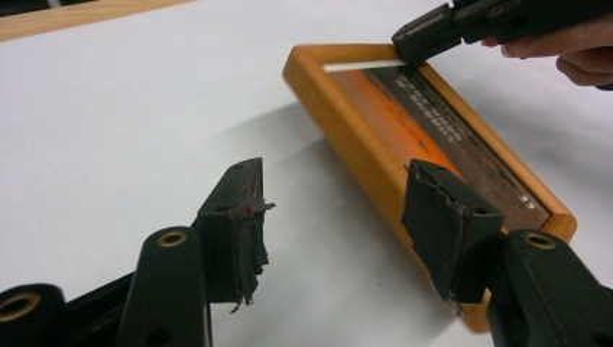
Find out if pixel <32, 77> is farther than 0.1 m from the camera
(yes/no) Yes
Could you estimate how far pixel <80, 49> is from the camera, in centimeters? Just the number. 27.8
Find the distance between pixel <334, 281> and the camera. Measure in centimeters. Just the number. 17.4
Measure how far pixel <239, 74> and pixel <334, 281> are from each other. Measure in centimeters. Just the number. 19.5
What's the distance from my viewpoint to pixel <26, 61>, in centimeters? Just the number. 26.1
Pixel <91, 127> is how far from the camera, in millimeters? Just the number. 223
